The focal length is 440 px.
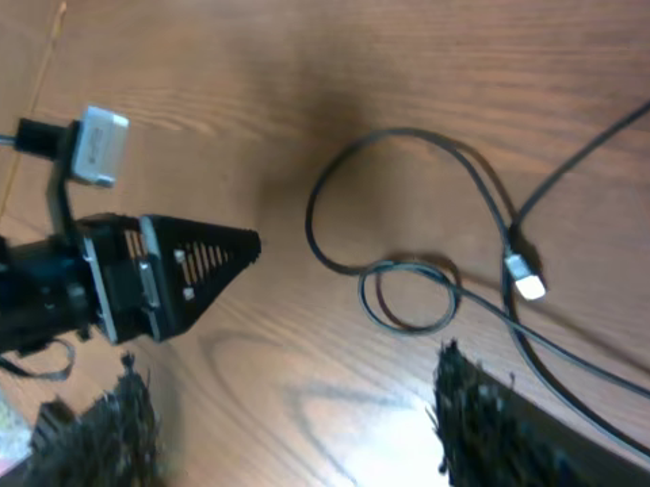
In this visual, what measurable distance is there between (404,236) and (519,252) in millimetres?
81

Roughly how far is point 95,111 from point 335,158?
0.689ft

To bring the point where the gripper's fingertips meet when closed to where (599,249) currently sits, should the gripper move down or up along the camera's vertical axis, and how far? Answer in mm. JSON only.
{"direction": "up", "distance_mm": 31}

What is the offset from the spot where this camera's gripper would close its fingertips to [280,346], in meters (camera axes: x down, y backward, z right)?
(0.058, -0.295, -0.029)

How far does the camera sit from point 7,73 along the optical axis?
72.0cm

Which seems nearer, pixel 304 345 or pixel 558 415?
pixel 558 415

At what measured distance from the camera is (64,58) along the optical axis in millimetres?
718

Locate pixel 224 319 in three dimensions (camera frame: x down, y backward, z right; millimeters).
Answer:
(76, -428, -100)

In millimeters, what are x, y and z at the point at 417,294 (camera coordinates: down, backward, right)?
(38, -336, 68)

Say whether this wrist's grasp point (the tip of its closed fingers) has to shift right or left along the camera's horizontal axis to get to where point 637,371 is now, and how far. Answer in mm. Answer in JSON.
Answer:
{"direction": "right", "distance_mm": 185}

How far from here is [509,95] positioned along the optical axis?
1.077ft

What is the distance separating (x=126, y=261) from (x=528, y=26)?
319mm

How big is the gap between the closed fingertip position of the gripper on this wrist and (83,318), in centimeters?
18.3

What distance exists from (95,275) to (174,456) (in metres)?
0.297

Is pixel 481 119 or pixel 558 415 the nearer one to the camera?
pixel 558 415

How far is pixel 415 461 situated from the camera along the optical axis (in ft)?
1.039

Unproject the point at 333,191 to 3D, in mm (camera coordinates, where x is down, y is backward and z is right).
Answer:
(-46, -389, 7)

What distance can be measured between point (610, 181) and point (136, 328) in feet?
0.970

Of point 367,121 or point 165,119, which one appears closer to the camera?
point 367,121

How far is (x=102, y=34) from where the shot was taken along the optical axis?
2.171 ft

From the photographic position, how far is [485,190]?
323mm

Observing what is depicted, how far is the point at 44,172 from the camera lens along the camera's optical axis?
2.239 feet

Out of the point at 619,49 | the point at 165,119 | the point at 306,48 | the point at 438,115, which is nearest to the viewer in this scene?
the point at 619,49

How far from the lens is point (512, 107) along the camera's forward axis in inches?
12.81

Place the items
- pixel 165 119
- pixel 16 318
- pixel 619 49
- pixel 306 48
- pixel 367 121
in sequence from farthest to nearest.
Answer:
pixel 165 119 > pixel 306 48 > pixel 367 121 > pixel 619 49 > pixel 16 318

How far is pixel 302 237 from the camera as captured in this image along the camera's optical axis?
398 mm

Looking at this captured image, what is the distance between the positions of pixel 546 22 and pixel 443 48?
0.233ft
